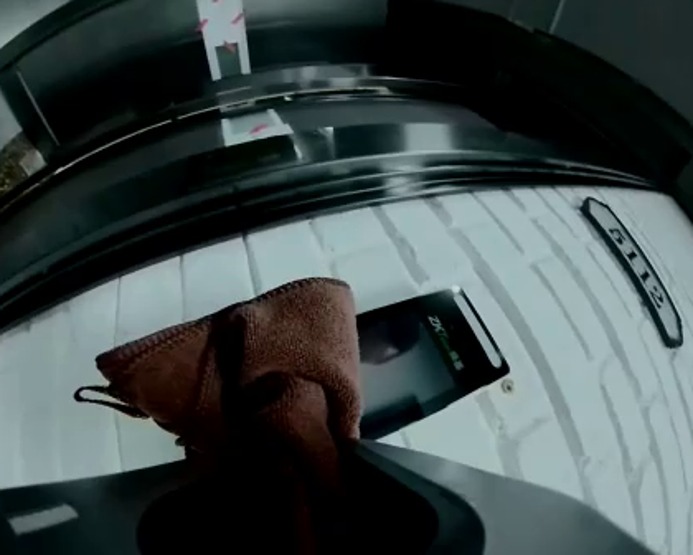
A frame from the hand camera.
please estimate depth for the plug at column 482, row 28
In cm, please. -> not visible
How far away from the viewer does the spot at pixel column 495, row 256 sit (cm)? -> 22.7
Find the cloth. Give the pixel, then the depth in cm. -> column 258, row 379, 9.1 cm
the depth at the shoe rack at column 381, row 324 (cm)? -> not in this picture
